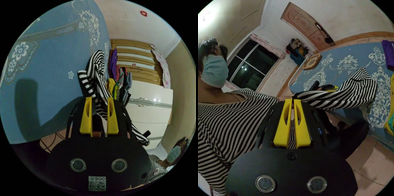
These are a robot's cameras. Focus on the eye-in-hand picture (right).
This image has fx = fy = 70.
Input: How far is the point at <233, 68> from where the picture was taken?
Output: The point at <233, 68> sits about 2.92 m away.
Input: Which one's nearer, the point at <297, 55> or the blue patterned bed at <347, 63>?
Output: The blue patterned bed at <347, 63> is closer.
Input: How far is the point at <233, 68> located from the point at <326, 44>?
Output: My estimate is 4.86 m.
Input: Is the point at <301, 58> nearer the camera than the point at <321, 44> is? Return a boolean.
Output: false
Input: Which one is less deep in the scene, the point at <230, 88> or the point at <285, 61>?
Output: That's the point at <230, 88>.
